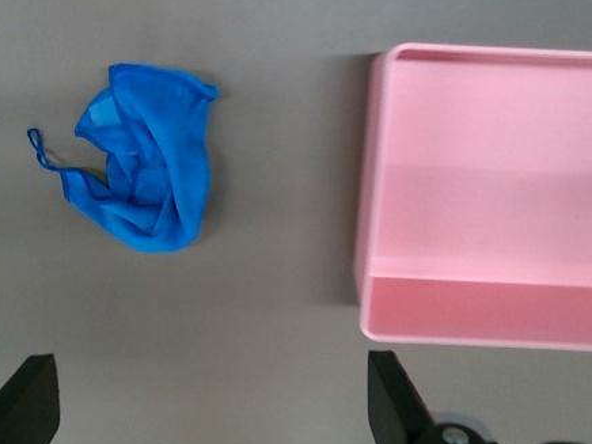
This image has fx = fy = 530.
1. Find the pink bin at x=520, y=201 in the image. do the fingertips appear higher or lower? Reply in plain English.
The fingertips are lower in the image.
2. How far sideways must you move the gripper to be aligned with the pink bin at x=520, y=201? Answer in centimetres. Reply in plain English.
The arm's lateral step to align the jaws with the pink bin at x=520, y=201 is 27.3 centimetres right.
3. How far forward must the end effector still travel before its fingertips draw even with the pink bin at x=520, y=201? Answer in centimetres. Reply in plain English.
Projected onto the approach axis, the distance from the fingertips to the pink bin at x=520, y=201 comes to 33.0 centimetres.
